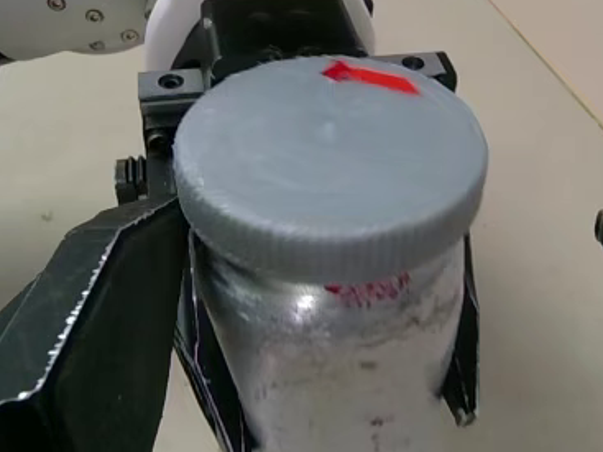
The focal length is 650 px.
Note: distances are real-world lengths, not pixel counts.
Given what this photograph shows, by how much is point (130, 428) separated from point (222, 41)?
0.306ft

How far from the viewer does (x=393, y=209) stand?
0.081 m

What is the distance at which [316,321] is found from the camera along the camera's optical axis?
0.089 metres

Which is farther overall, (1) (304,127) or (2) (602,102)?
(2) (602,102)

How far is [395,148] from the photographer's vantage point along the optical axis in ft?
0.299

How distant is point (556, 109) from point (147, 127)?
36.2cm

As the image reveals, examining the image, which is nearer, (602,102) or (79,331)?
(79,331)

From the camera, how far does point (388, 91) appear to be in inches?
4.07

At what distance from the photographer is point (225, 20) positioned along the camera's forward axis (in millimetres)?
149

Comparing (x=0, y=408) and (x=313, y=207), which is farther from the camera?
(x=313, y=207)

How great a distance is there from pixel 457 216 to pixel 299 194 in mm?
21

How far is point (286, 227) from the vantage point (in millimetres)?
79

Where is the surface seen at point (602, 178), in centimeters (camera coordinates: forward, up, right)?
(38.4, 2.9, 18.4)

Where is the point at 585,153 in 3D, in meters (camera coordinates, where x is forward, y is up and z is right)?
(0.402, 0.046, 0.182)

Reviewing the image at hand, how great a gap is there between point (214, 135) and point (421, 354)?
0.147 feet

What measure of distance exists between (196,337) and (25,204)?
0.931 feet

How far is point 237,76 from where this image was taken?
109 mm

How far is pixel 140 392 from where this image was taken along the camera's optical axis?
0.255ft

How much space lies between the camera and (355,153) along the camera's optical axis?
0.091m

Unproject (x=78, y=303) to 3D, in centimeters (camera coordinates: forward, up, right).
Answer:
(6.8, -0.8, -2.2)

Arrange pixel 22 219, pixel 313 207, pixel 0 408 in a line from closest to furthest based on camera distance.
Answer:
pixel 0 408
pixel 313 207
pixel 22 219

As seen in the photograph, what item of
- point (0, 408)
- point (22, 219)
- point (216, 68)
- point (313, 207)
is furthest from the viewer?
point (22, 219)
